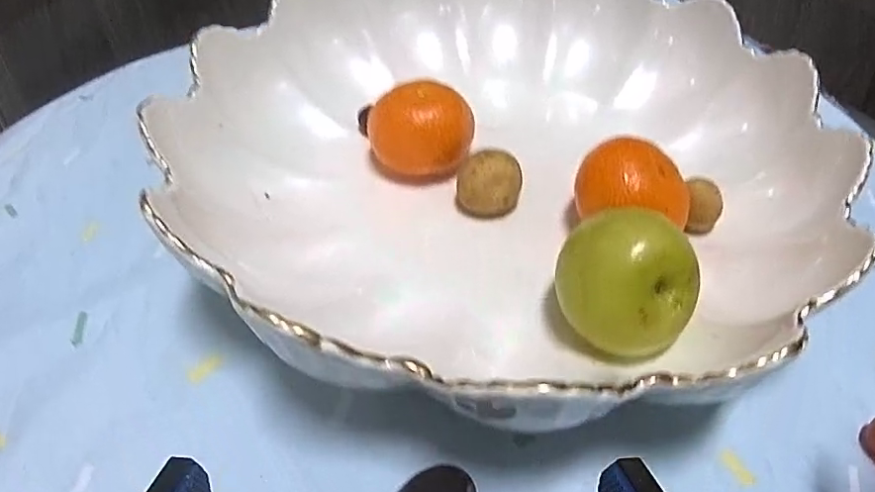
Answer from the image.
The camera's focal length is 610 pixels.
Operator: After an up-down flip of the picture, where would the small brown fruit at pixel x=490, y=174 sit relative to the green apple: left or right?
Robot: Left.
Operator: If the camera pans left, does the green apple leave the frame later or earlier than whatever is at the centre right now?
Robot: Earlier.
